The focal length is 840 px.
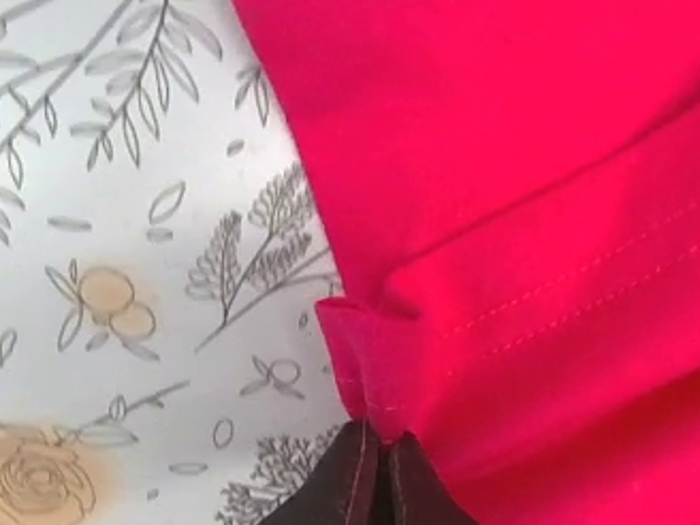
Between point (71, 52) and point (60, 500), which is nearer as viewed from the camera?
point (71, 52)

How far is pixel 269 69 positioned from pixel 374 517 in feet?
0.246

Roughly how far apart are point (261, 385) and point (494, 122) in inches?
2.66

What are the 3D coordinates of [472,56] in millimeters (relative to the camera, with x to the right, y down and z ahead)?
(20, -33, 136)

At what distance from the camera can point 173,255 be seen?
154mm

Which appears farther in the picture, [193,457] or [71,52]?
[193,457]

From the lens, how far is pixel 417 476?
11.3 cm

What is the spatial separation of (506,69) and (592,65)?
14 millimetres

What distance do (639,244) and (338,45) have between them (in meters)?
0.061

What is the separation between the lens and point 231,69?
13.9 centimetres

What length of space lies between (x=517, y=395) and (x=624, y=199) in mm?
40

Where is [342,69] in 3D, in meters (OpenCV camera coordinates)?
(-0.001, -0.031, 0.137)

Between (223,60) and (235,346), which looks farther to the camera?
(235,346)

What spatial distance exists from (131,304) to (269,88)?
0.049 metres

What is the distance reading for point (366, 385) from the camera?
0.506 ft

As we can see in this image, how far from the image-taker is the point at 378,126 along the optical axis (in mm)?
141

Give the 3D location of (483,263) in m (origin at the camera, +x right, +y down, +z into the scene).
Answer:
(0.024, 0.000, 0.147)

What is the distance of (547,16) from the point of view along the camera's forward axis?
0.133 meters

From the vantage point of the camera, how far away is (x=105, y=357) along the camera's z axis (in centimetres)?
16.3

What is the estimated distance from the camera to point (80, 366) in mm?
165

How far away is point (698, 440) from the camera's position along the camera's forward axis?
15.2 centimetres
